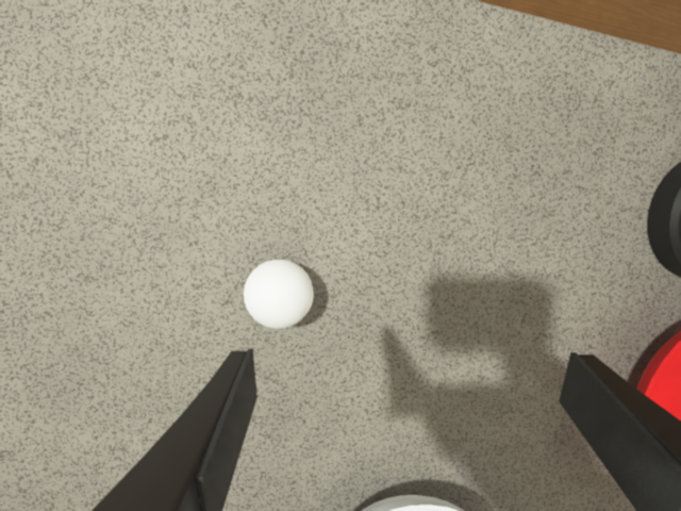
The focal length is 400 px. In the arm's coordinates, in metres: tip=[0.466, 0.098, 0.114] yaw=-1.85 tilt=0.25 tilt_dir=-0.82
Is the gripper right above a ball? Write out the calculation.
Ball: at (278, 294)
Spot straight below the gripper: (337, 262)
Error right in the picture ≈ -0.036 m
Error up in the picture ≈ -0.010 m
Picture right, in the arm's axes = (cos(yaw), sin(yaw)) = (cos(-1.85), sin(-1.85)) = (-0.276, -0.961)
Picture up, in the arm's axes = (-sin(yaw), cos(yaw)) = (0.961, -0.276)
Move = error right * picture right + error up * picture up = -0.036 * (-0.276, -0.961) + (-0.010) * (0.961, -0.276) = (0.000, 0.037) m
Target = tip + move = (0.466, 0.098) + (0.000, 0.037) = (0.466, 0.135) m
Distance to move = sqrt(0.000^2 + 0.037^2) = 0.037 m
Lined up (within 0.02 m)? 0.037 >= 0.02, so no
